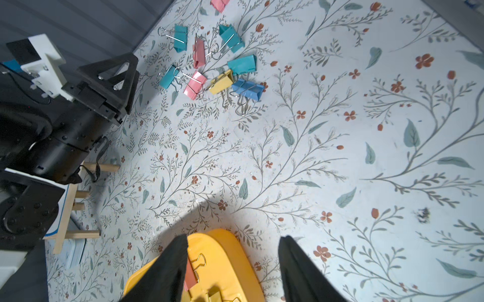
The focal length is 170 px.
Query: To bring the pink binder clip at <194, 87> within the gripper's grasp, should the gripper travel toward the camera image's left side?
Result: Yes.
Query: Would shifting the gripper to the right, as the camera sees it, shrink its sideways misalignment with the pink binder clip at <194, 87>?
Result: No.
